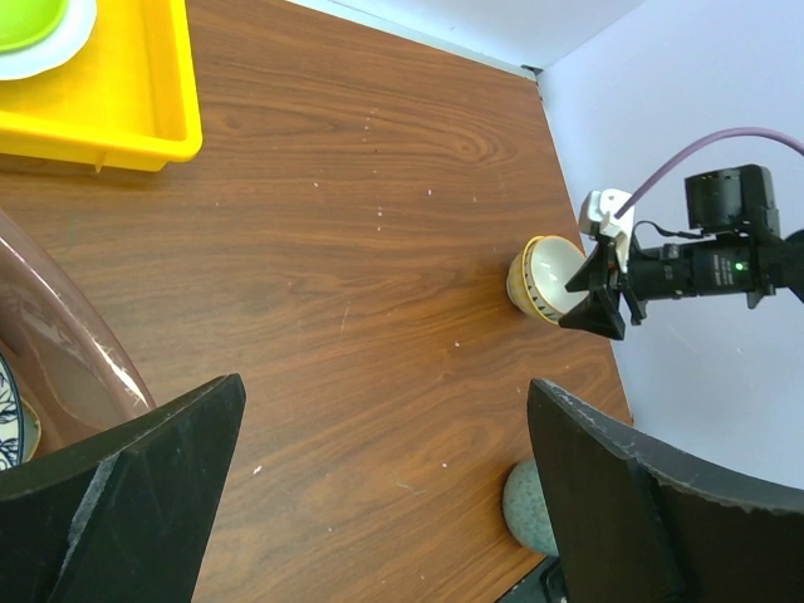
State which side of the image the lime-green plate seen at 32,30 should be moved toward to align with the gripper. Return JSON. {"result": "right"}
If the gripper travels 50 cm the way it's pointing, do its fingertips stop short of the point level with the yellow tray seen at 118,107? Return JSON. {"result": false}
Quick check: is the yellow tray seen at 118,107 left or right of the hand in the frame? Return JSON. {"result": "left"}
